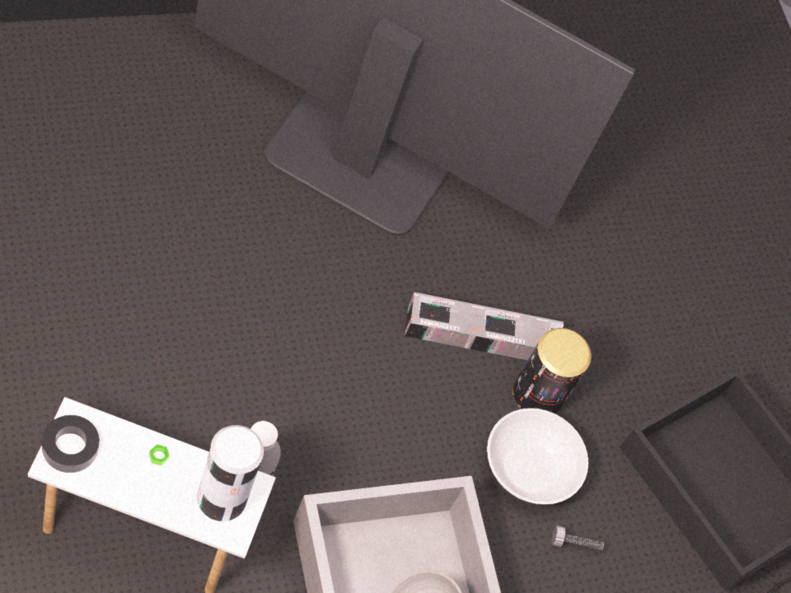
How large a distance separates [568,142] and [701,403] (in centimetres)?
39.2

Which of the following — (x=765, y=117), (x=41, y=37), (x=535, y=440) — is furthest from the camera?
(x=765, y=117)

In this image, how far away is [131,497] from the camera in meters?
1.799

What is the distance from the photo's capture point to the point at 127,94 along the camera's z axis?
2.238 m

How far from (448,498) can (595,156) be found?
0.594m

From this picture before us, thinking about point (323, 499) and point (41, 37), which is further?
point (41, 37)

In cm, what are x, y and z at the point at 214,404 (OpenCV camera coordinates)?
(-21.6, 12.9, 204.2)

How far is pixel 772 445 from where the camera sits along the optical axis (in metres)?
2.152

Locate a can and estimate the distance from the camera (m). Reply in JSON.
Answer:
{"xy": [552, 371], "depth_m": 2.024}

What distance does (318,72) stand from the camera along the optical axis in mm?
2168

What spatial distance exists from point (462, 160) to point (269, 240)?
0.266m

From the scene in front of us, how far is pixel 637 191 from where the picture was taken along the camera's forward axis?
7.663 feet

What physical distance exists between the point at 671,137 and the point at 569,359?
501mm

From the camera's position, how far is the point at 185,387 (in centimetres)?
204.5

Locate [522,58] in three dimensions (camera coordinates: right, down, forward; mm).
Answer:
(147, -274, 1970)

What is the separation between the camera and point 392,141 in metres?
2.278

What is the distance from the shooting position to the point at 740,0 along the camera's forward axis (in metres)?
2.556

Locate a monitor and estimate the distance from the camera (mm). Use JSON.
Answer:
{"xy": [425, 100], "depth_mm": 2108}

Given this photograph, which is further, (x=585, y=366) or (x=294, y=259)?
(x=294, y=259)
